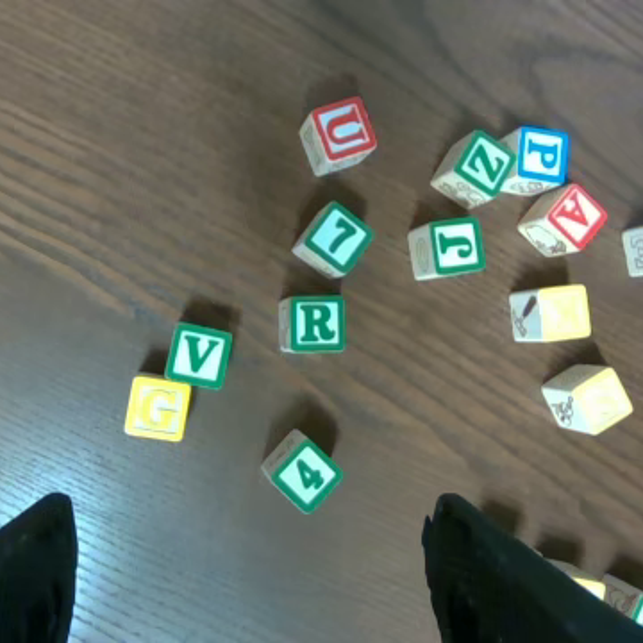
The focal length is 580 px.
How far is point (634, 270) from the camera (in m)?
0.363
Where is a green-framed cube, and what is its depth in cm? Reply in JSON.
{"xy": [200, 345], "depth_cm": 30.3}
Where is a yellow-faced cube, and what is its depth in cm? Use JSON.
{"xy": [161, 399], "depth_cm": 30.0}
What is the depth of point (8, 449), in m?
0.319
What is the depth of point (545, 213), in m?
0.332
